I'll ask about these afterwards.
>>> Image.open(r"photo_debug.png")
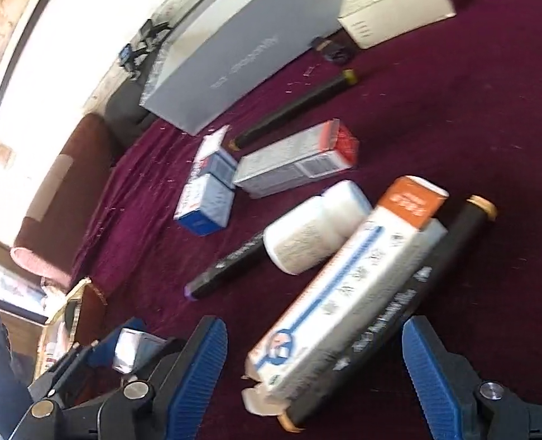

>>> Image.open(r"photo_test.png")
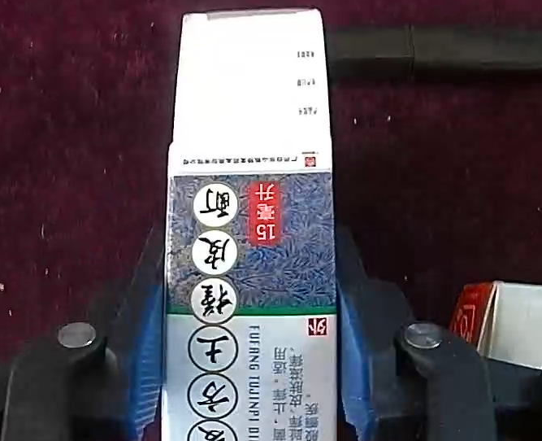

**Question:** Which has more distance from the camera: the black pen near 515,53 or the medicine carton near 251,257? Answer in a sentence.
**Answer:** The black pen is further away.

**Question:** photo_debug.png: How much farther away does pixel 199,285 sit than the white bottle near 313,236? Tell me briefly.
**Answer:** Just about 8.1 cm.

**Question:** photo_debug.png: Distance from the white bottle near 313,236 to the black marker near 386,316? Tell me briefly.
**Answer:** About 5.8 cm apart.

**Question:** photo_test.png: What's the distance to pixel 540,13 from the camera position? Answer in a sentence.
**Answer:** The camera is 13.1 cm from pixel 540,13.

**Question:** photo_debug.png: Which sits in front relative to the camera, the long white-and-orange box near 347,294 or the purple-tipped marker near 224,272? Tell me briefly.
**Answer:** The long white-and-orange box.

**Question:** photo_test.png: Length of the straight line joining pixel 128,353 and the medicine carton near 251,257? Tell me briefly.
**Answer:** About 2.9 cm apart.

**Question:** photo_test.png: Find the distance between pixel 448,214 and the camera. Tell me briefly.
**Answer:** 12.5 cm, roughly.

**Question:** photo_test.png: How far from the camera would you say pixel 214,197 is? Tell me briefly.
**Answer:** 9.7 cm.

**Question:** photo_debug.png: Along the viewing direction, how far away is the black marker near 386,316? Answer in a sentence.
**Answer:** I'd say 13.7 cm.

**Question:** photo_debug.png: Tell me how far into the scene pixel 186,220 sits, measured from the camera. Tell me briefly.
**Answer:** Approximately 29.4 cm.

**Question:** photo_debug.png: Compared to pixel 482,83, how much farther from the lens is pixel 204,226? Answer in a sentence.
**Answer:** I'd say 12.4 cm.

